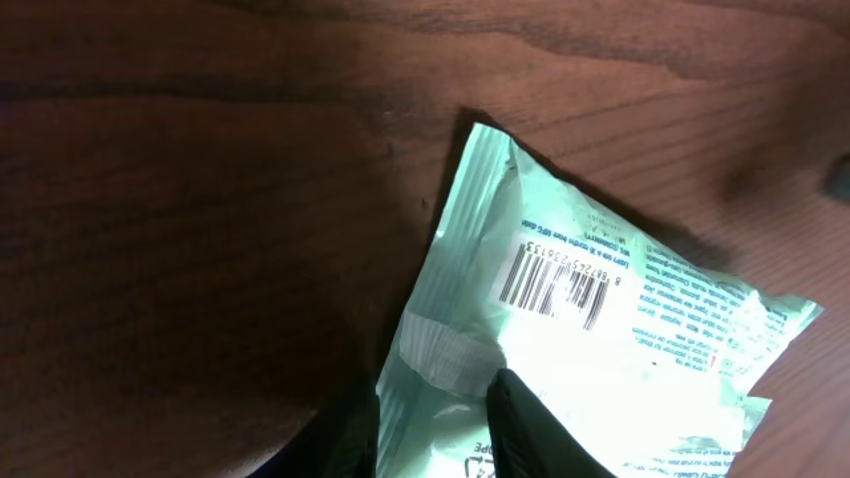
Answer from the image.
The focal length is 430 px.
Are you pointing at the pale green plastic packet closely enough that the miss is under 0.03 m? (yes/no)
No
Along the approach direction, how far is the pale green plastic packet past the fingertips, in m?
0.019 m
